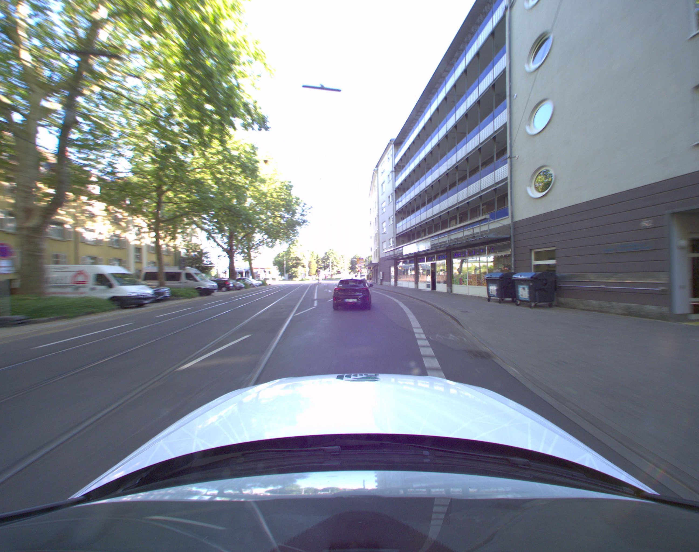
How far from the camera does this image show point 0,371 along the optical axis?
4579 mm

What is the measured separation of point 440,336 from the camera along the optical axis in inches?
264

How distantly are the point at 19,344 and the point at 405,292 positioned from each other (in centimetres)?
1961

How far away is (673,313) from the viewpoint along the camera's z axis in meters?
7.19

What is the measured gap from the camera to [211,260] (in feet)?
150

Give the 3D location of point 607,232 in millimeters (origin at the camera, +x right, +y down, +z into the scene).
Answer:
(8383, -1382, 8659)

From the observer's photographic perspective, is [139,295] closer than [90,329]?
No

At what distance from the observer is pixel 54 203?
11.2m

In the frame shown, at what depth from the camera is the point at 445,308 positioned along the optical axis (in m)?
11.1

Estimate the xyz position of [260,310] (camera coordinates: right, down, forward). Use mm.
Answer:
(-4325, 1638, 12045)

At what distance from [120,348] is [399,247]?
74.3 feet

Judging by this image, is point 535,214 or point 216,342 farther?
point 535,214

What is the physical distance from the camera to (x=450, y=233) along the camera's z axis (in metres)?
18.9

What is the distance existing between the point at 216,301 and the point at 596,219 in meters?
20.0

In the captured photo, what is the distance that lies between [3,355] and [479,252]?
64.7 ft

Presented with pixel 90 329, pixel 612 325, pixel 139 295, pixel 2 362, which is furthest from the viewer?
pixel 139 295

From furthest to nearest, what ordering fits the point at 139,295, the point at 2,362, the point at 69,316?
the point at 139,295
the point at 69,316
the point at 2,362

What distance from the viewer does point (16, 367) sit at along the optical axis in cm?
473

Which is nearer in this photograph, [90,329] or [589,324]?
[589,324]

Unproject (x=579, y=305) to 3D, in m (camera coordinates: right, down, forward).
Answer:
(8.30, 1.12, 9.64)

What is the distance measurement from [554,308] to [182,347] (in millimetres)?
12257

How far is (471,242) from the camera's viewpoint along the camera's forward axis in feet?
49.5

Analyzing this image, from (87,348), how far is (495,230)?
16345 mm
